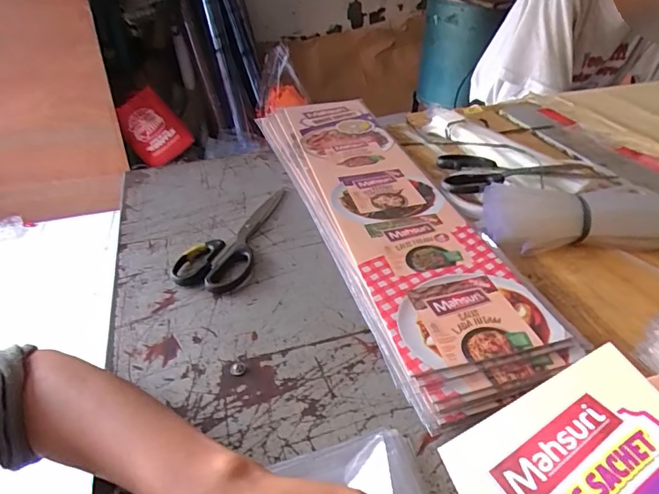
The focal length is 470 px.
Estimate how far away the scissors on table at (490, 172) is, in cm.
54.1
